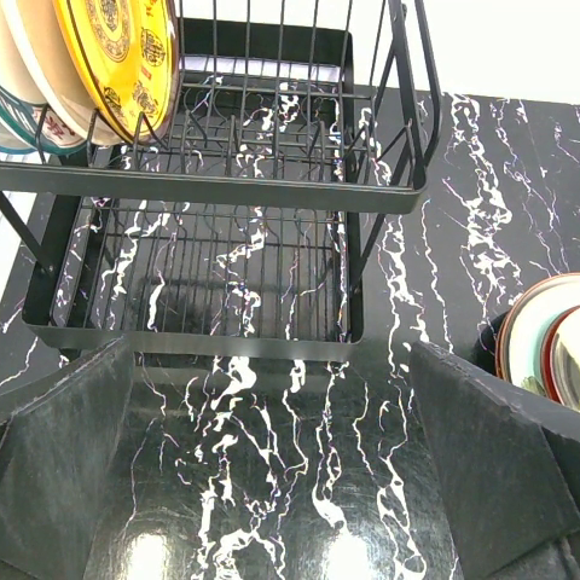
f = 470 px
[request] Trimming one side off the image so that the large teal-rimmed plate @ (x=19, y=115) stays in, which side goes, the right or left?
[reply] Right.
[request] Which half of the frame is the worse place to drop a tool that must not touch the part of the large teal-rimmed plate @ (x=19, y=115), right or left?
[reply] Left.
